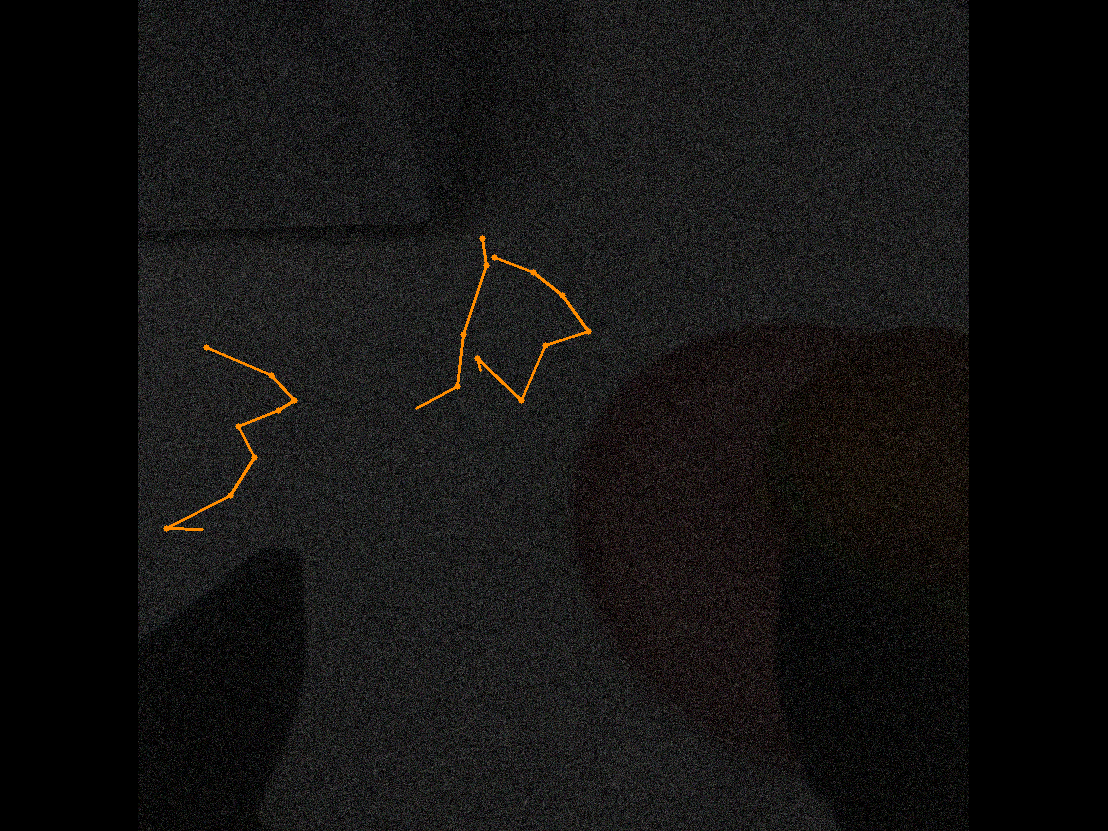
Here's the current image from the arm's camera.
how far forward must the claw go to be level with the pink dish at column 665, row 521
~23.6 centimeters
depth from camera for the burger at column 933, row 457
~29.3 centimeters
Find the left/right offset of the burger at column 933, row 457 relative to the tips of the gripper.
right by 13.5 centimeters
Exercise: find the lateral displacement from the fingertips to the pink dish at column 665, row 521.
right by 5.9 centimeters
